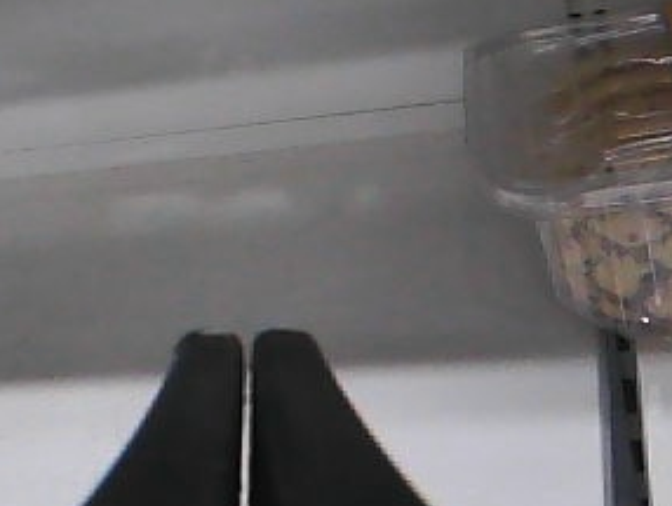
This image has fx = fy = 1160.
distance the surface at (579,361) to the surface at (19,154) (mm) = 414
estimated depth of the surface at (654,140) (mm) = 433
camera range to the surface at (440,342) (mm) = 514
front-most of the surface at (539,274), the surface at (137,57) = surface at (539,274)
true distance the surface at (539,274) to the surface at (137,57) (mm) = 283
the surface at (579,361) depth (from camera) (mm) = 485
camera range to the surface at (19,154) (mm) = 745
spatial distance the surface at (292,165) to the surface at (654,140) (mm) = 281
